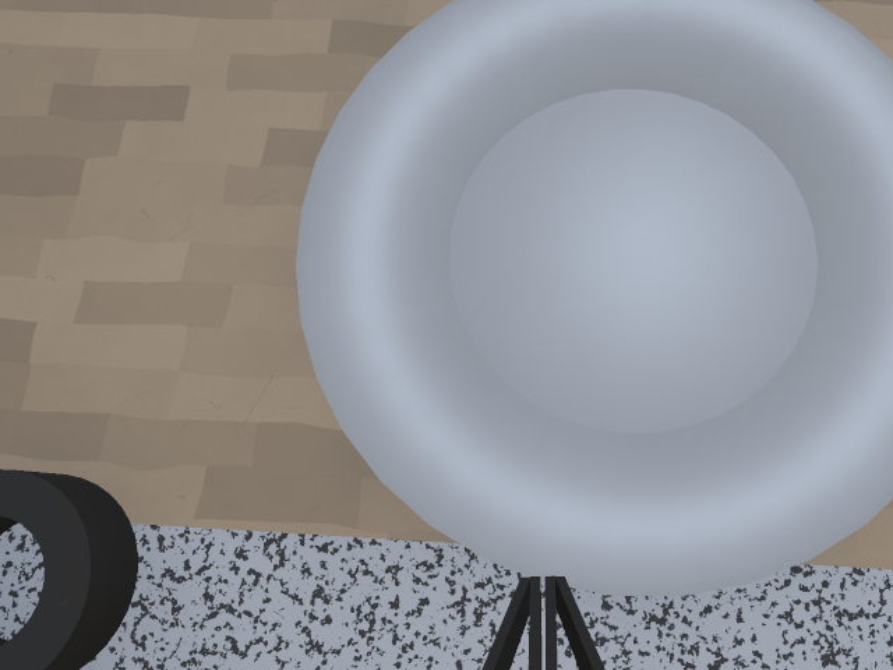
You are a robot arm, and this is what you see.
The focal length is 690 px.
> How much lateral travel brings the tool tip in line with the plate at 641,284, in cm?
2.8 cm right
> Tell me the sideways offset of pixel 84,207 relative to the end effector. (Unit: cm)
13.9 cm left
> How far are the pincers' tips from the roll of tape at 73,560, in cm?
~12.3 cm
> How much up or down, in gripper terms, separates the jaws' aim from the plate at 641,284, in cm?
1.9 cm up
